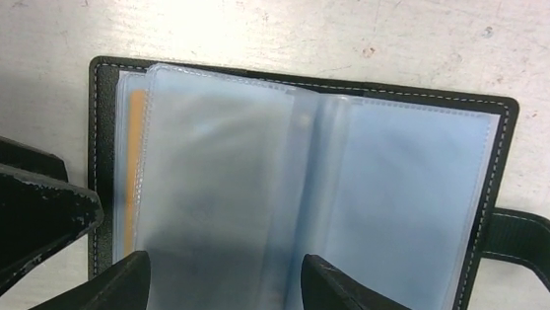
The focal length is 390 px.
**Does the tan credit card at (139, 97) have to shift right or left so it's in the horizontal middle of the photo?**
right

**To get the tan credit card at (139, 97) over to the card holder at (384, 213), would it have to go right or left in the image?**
right

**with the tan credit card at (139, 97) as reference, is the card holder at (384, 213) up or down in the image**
down

